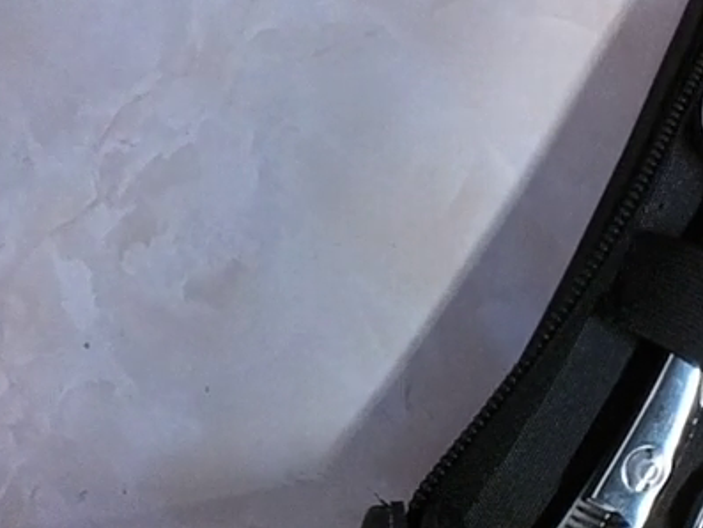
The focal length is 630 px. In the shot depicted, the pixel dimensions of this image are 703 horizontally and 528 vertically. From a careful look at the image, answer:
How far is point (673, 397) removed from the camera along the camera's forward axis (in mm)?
100

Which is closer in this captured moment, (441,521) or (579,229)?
(441,521)

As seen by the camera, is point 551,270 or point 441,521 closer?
point 441,521

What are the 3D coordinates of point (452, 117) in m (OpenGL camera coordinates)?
(0.018, 0.027, -0.112)

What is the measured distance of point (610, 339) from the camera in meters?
0.11

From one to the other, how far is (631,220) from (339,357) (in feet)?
0.19

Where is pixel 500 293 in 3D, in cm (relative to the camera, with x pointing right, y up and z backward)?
(2.7, -0.5, -11.1)

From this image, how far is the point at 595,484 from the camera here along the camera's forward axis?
0.10 meters

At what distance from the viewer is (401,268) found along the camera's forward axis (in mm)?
111

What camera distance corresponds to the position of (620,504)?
10.0cm

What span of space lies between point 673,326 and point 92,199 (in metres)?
0.11

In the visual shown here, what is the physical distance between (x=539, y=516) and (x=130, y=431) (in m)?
0.08

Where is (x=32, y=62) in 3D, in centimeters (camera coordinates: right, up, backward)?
(-6.6, 4.0, -11.2)

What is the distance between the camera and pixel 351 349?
0.11 metres

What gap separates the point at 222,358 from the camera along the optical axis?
0.364 ft

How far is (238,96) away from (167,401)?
5.8 centimetres

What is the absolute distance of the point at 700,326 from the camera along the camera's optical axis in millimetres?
99

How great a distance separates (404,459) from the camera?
110 mm

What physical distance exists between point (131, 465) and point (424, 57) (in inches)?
3.73

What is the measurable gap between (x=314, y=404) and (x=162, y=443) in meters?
0.03
